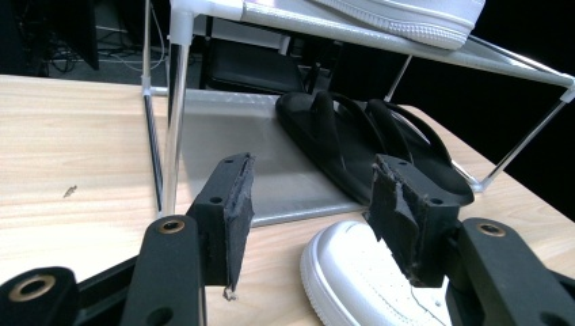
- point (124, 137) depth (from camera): 33.6 cm
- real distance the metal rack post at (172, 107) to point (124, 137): 19.7 cm
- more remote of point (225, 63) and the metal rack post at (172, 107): Point (225, 63)
